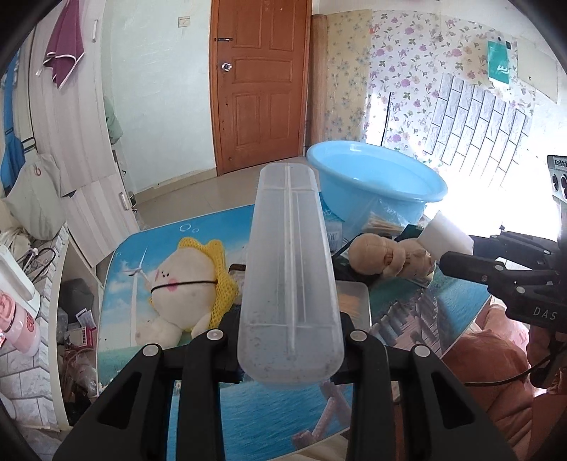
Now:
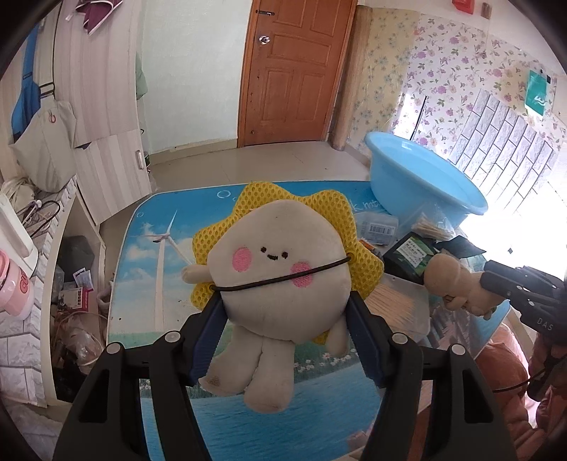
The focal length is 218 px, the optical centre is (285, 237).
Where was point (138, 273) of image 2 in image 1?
[117, 302]
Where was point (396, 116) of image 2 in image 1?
[365, 118]
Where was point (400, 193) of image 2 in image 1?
[344, 197]
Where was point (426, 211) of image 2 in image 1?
[374, 210]
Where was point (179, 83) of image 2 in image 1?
[152, 121]
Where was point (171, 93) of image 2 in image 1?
[146, 132]
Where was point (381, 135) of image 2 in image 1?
[326, 145]
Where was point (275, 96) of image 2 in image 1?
[246, 120]
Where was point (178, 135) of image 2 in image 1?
[159, 172]
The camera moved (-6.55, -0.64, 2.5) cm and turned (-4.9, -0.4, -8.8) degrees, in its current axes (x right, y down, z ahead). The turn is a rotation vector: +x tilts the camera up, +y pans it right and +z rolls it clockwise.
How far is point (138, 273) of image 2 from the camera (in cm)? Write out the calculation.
Match in image 1: (117, 302)
Lens distortion: too large to triangulate
Depth by eye ≈ 19.1 cm
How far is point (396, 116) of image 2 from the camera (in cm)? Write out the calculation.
Match in image 1: (365, 118)
Lens distortion: too large to triangulate
Depth by eye ≈ 130.4 cm
